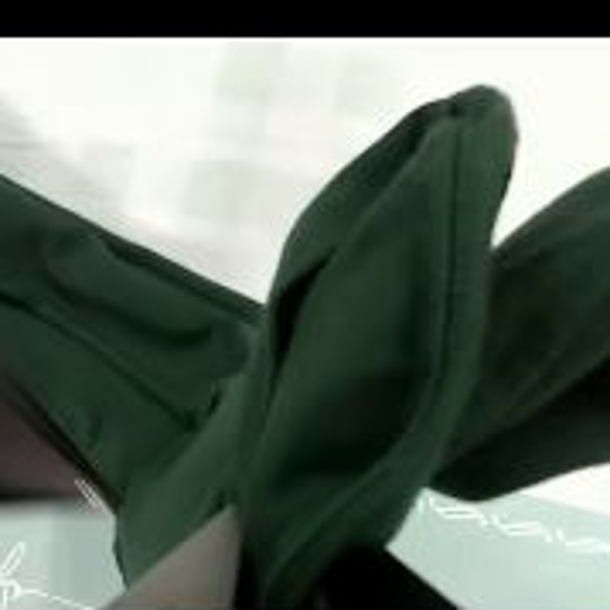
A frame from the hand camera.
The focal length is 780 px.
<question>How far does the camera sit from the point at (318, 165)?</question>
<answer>19.7 in.</answer>
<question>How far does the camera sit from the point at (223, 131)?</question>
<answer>20.3 in.</answer>
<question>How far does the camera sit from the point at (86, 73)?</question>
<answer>21.3 in.</answer>
